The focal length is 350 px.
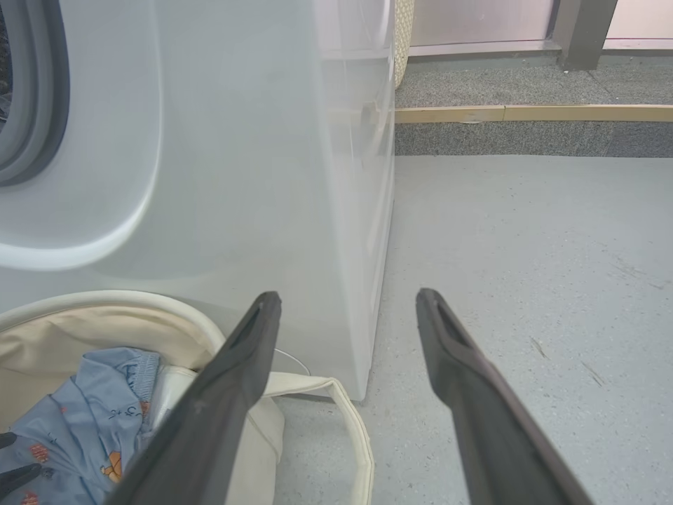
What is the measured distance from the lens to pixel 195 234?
0.245 m

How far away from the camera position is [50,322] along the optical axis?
31.9 centimetres

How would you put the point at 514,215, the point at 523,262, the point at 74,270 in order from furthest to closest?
the point at 514,215 > the point at 523,262 > the point at 74,270

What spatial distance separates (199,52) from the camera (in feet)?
0.514

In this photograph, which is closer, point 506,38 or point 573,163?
point 573,163

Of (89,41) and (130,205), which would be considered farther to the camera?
(130,205)

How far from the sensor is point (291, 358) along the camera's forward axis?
347 millimetres

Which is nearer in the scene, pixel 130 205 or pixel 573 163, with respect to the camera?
pixel 130 205

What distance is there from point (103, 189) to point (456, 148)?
2.510 feet

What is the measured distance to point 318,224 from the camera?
0.216 m

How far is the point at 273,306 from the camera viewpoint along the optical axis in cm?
9.9

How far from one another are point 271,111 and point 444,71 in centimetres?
92.4

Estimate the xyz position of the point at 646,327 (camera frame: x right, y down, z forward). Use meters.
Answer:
(0.438, 0.107, 0.462)

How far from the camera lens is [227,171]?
0.660 ft

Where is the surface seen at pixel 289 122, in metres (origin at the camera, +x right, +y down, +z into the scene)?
(-0.024, -0.065, 0.172)

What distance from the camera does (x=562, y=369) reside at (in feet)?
1.429

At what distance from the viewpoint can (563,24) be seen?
845 mm

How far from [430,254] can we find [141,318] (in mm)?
464

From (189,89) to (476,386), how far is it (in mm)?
178

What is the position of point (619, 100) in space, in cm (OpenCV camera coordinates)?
(62.1, -33.4, 71.6)

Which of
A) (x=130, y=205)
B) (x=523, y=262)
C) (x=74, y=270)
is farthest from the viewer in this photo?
(x=523, y=262)

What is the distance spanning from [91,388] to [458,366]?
0.378 metres

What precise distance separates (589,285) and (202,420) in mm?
630
